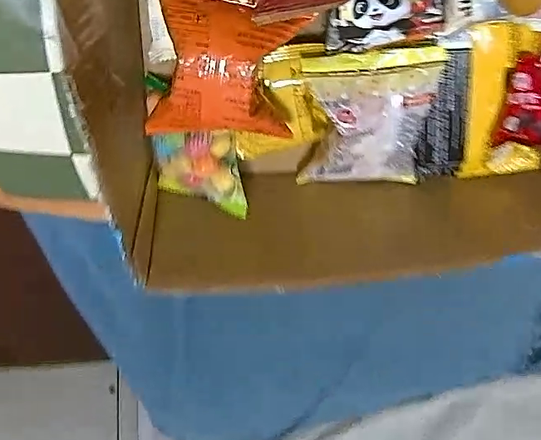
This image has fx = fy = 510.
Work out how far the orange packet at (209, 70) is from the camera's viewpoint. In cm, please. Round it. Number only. 25
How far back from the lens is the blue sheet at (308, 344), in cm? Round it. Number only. 115
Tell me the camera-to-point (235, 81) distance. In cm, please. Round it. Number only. 25
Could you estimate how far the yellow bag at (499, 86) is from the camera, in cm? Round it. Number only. 31
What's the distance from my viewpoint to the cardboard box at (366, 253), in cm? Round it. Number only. 34
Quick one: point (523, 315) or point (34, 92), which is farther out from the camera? point (523, 315)
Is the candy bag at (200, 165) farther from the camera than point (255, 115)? yes
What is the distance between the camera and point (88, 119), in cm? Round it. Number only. 23
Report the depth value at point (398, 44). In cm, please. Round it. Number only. 29
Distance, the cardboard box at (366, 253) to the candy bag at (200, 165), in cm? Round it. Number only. 12
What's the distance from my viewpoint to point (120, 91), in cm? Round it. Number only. 28
